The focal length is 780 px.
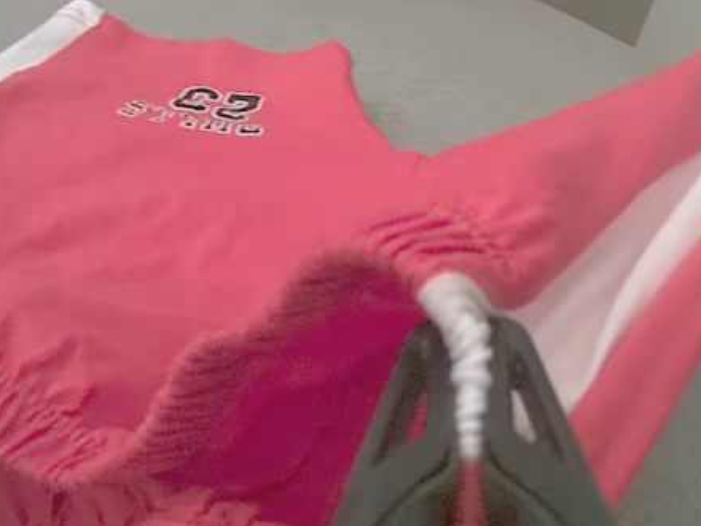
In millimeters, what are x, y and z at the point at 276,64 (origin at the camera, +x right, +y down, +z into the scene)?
(-35, -98, 394)

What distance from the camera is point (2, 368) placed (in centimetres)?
18.3

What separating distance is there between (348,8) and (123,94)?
23.4cm

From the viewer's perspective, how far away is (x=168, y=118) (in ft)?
1.121

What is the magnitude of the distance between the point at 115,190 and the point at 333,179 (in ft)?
0.274

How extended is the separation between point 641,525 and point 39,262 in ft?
0.714

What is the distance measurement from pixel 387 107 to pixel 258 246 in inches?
6.57

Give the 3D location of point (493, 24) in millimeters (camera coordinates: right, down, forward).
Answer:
(108, -180, 581)

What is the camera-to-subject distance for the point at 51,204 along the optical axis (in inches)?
10.97

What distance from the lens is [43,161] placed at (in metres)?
0.299

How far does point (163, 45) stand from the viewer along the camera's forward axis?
0.390m

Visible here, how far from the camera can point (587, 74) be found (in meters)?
0.533

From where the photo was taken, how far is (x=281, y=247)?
0.280 m

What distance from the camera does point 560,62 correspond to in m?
0.544

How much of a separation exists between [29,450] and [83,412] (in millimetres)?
14

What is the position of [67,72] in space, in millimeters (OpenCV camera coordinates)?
(-119, -81, 353)

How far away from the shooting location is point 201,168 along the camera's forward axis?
31.6cm
